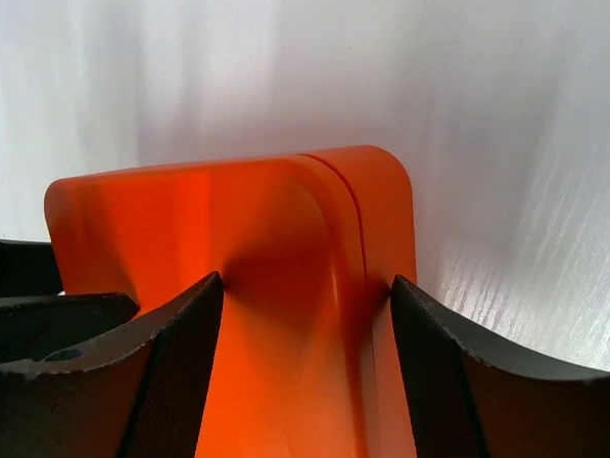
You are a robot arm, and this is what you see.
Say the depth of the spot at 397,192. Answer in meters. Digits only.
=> 0.151
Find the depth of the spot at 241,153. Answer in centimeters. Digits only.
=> 21.1
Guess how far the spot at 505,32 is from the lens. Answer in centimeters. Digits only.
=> 13.6
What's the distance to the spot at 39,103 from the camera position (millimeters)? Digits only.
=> 305
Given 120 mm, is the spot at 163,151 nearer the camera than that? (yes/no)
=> no
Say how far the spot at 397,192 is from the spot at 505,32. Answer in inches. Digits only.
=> 2.6
